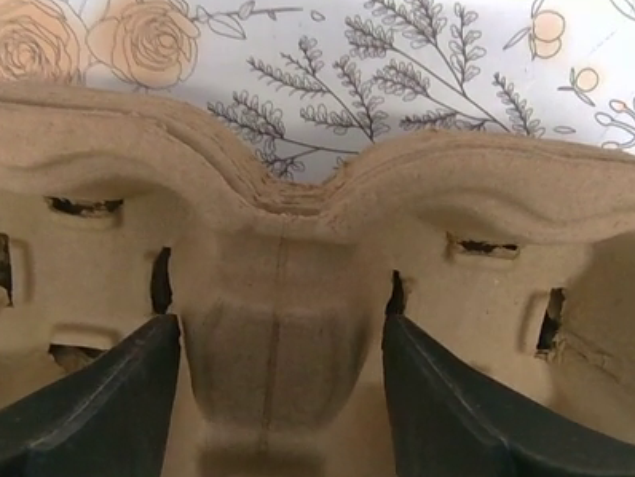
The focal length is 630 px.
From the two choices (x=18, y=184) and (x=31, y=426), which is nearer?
(x=31, y=426)

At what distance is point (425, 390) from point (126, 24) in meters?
0.14

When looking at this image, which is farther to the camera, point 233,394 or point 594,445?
point 233,394

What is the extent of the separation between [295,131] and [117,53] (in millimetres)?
60

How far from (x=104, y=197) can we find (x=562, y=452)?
0.399ft

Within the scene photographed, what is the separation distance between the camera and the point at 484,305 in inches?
7.07

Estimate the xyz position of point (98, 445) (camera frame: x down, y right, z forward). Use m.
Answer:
(0.029, -0.031, 0.086)

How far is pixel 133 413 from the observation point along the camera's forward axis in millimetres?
105

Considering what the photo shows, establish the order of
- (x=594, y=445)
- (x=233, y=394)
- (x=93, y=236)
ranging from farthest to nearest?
(x=93, y=236)
(x=233, y=394)
(x=594, y=445)

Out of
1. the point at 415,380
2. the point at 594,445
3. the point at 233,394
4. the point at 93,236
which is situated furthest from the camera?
the point at 93,236

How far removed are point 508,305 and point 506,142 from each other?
6.1cm

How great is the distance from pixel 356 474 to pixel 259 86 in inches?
4.58

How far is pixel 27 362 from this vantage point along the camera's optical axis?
0.582ft

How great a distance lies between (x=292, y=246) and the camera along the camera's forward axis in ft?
0.44

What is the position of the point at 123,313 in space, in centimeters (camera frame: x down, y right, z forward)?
(2.2, -5.6, 17.7)

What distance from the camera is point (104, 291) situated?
17.7cm

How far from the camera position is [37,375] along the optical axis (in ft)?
0.58

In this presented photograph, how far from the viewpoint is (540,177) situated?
0.13m

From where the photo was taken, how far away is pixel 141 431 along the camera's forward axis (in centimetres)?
11.2

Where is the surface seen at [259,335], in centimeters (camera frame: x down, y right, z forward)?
(2.1, -1.3, 13.7)

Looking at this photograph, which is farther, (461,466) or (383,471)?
(383,471)

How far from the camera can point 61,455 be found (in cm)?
7.3
